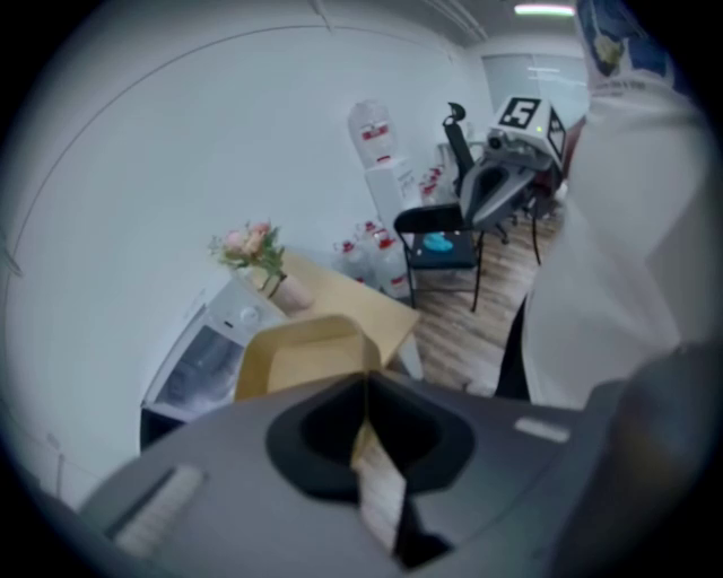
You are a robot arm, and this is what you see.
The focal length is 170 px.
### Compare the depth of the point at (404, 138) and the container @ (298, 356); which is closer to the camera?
container @ (298, 356)

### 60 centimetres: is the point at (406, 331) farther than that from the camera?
No

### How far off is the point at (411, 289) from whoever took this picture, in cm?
111.7

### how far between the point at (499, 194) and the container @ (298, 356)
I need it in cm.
29.1

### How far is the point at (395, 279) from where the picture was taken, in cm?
116.4

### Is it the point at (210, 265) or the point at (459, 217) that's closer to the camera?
point at (459, 217)

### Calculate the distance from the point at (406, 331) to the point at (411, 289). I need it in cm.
79.5

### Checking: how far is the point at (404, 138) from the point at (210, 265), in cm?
192.6

